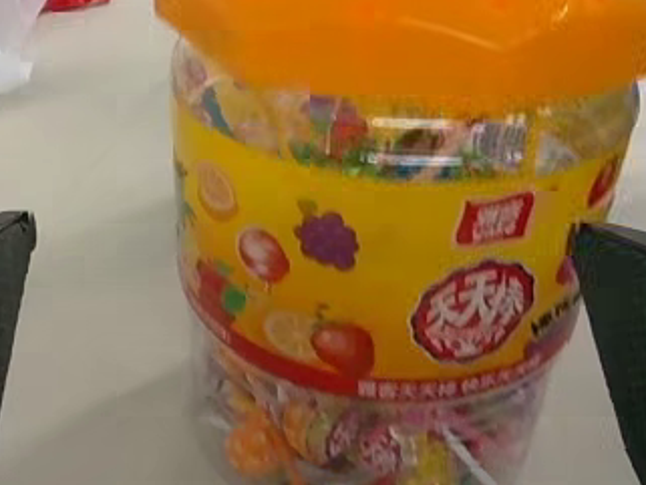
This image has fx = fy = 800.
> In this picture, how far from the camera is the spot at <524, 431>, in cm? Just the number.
23.6
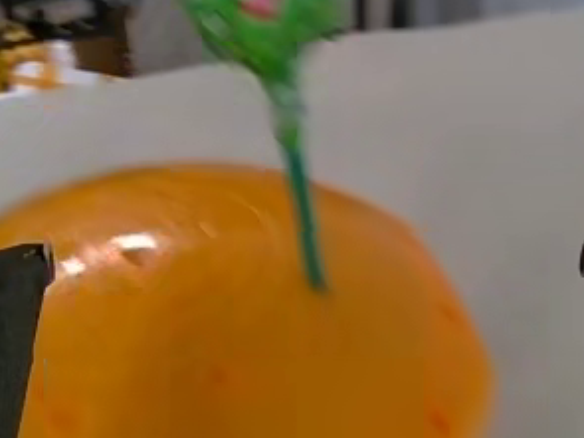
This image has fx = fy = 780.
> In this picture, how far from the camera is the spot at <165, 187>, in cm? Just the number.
20.8
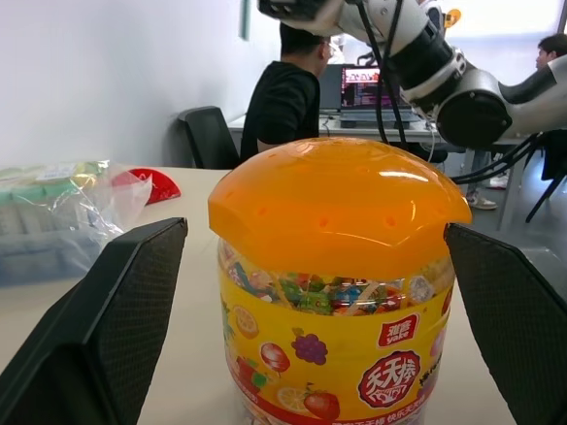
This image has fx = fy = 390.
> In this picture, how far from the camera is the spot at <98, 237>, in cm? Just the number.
41.6
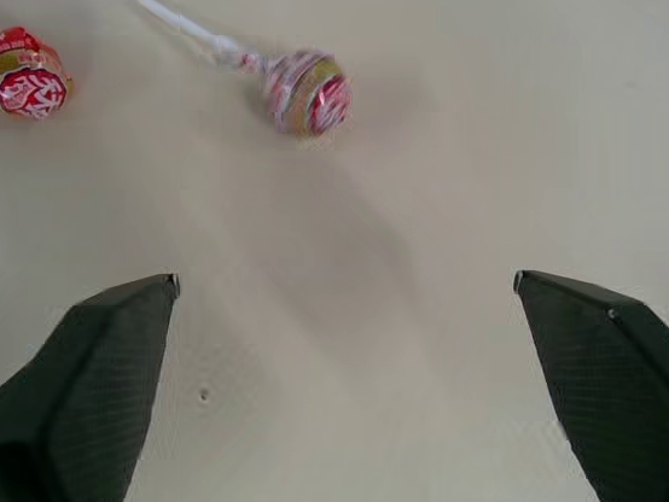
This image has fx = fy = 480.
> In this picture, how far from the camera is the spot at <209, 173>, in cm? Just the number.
15.5
